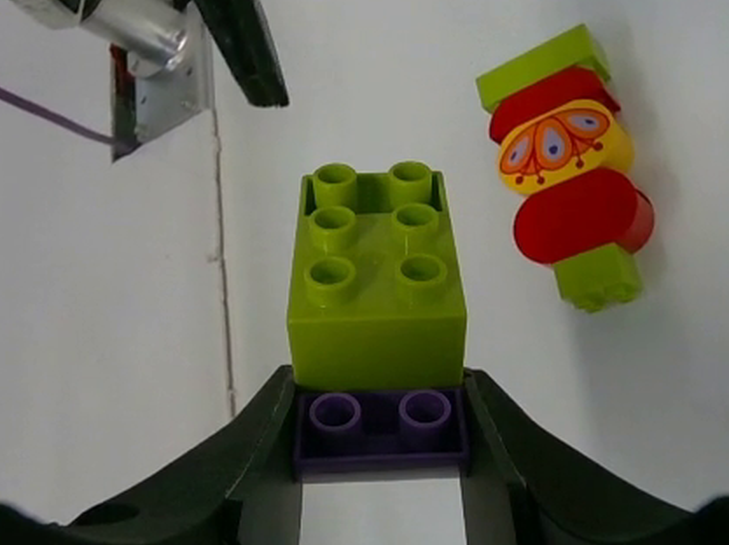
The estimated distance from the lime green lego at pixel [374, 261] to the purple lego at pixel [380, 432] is 32 mm.
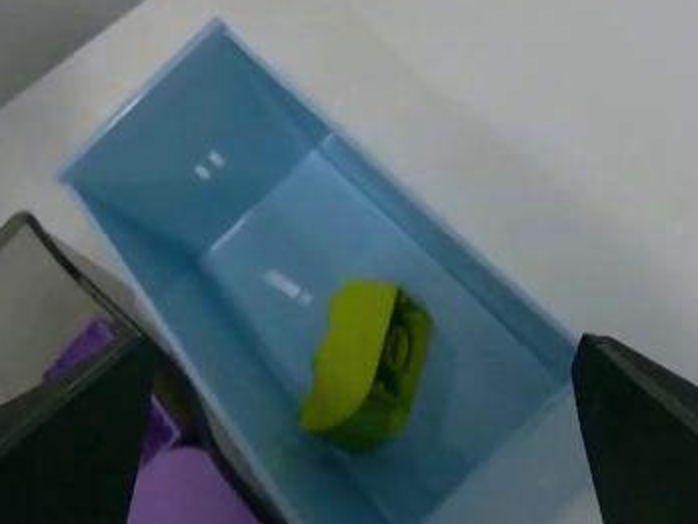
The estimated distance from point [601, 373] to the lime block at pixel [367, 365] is 101 mm.
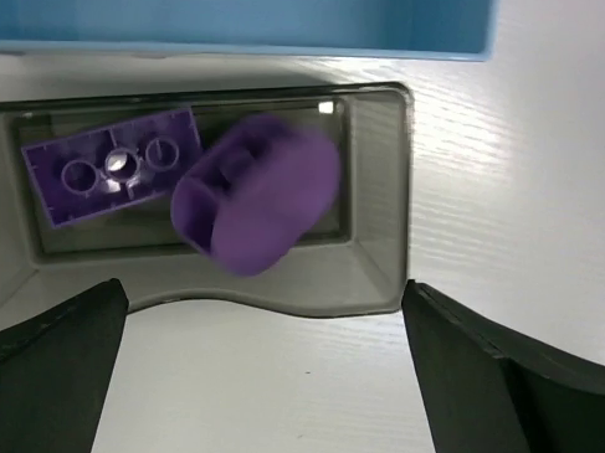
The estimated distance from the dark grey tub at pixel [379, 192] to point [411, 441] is 146 mm.
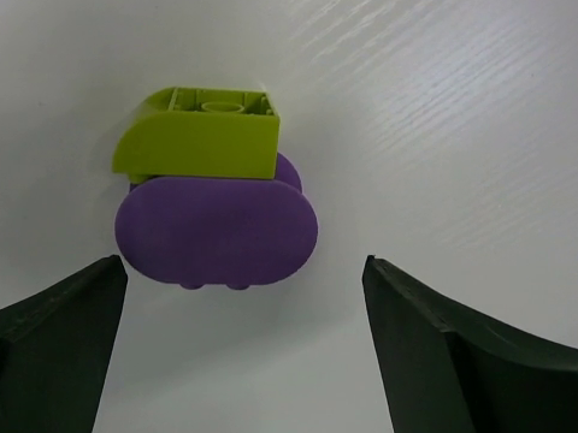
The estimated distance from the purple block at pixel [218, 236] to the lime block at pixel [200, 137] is 32 mm.
